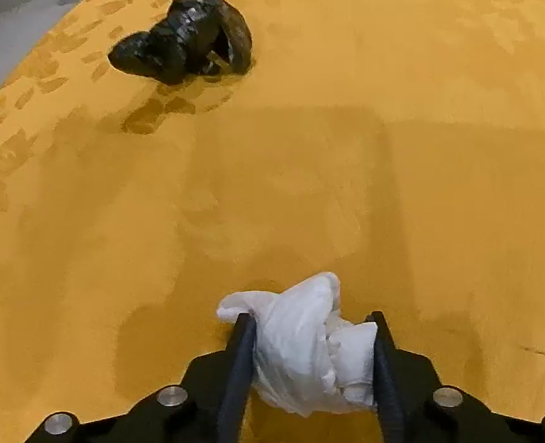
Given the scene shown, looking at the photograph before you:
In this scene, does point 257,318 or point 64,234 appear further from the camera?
point 64,234

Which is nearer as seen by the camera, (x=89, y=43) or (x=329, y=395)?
(x=329, y=395)

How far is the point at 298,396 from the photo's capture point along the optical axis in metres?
0.10

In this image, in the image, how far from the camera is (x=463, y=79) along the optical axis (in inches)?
7.31

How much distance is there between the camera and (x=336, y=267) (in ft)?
0.45

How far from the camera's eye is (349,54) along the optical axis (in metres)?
0.21

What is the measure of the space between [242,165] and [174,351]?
3.30 inches

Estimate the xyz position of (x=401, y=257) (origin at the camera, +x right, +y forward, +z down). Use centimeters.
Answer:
(4.7, 13.6, 1.3)

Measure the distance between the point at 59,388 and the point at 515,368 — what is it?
0.17 meters

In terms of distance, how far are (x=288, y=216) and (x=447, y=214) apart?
0.208ft

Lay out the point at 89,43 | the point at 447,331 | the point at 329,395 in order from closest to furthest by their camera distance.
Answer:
the point at 329,395 < the point at 447,331 < the point at 89,43

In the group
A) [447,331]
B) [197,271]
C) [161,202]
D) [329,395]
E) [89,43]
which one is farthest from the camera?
[89,43]

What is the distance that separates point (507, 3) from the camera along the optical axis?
9.40 inches

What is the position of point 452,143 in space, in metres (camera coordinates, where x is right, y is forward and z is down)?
(0.082, 0.162, -0.037)

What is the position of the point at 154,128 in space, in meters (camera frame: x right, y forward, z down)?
(-0.062, 0.191, -0.048)

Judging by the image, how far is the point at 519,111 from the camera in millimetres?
169

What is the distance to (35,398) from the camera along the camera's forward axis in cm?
12.2

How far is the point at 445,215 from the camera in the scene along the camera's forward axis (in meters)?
0.14

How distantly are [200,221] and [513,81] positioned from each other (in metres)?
0.19

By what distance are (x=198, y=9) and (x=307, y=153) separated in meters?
0.11

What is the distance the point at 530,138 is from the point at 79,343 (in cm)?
22.4

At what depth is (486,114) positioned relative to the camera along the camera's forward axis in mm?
169

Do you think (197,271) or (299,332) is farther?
(197,271)
